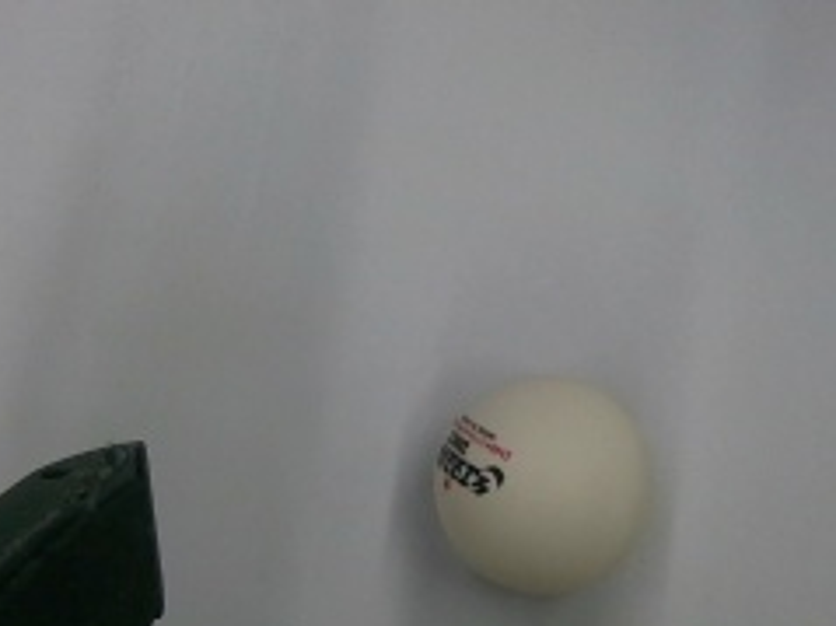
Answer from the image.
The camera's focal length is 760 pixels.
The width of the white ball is 0.04 m.
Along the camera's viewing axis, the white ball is 0.13 m out.
